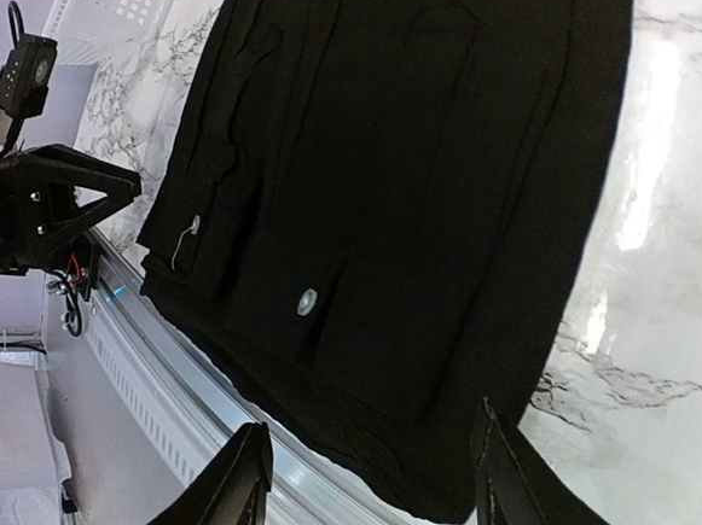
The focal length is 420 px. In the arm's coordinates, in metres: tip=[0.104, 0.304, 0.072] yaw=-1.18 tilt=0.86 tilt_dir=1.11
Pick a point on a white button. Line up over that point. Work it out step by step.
White button: at (309, 298)
Where the gripper would land: (457, 395)
Offset right in the image ≈ -0.066 m
Offset up in the image ≈ 0.037 m
Image right, in the arm's axes = (cos(yaw), sin(yaw)) = (cos(-1.18), sin(-1.18)) = (0.381, -0.925)
Image up, in the arm's axes = (-sin(yaw), cos(yaw)) = (0.925, 0.381)
Move = offset right · image right + offset up · image up = -0.066 · (0.381, -0.925) + 0.037 · (0.925, 0.381) = (0.009, 0.075) m
New position = tip + move = (0.104, 0.304) + (0.009, 0.075) = (0.113, 0.379) m
Distance to move = √(0.009² + 0.075²) = 0.076 m
Lined up to begin with (within 0.02 m)? 0.076 ≥ 0.02, so no
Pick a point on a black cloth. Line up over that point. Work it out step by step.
Black cloth: at (395, 138)
Where the gripper would land: (457, 395)
Offset right in the image ≈ -0.023 m
Offset up in the image ≈ 0.101 m
Image right, in the arm's axes = (cos(yaw), sin(yaw)) = (cos(-1.18), sin(-1.18)) = (0.381, -0.925)
Image up, in the arm's axes = (-sin(yaw), cos(yaw)) = (0.925, 0.381)
Move = offset right · image right + offset up · image up = -0.023 · (0.381, -0.925) + 0.101 · (0.925, 0.381) = (0.085, 0.060) m
New position = tip + move = (0.104, 0.304) + (0.085, 0.060) = (0.189, 0.364) m
Distance to move = √(0.085² + 0.060²) = 0.104 m
Lined up to begin with (within 0.02 m)? 0.104 ≥ 0.02, so no
